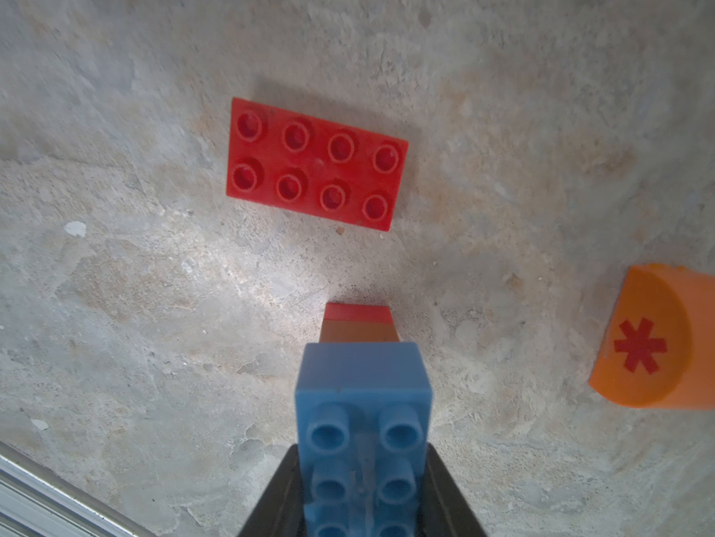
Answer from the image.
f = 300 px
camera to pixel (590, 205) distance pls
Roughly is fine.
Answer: 13 centimeters
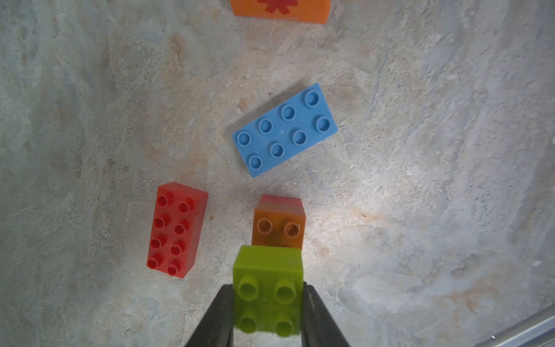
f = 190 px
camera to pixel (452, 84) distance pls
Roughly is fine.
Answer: 12 centimeters
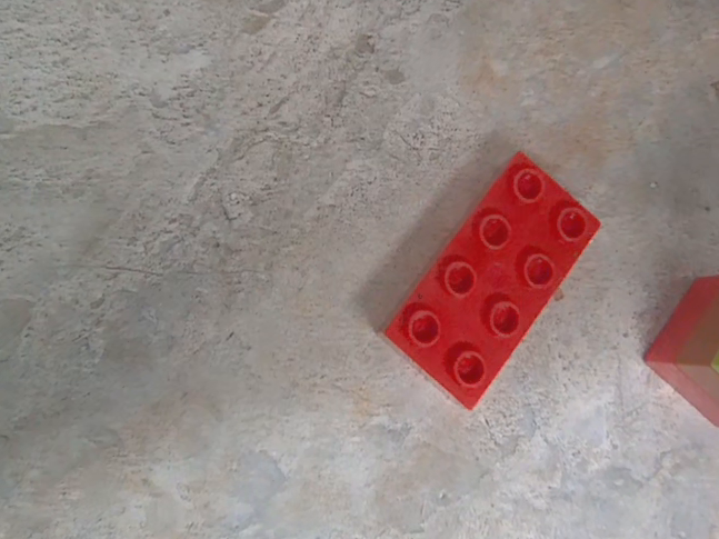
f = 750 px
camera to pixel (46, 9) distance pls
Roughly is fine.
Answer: 22 centimeters
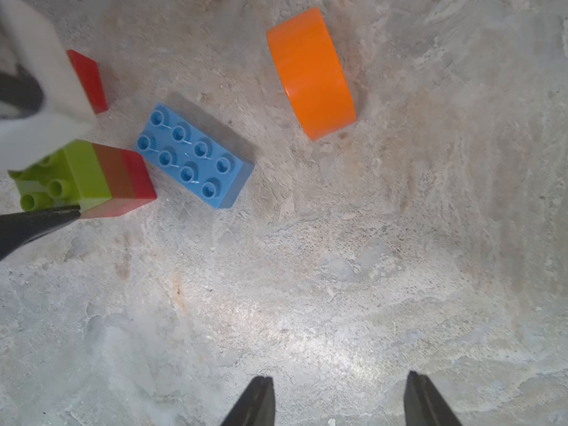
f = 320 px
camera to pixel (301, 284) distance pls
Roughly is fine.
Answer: 21 centimeters
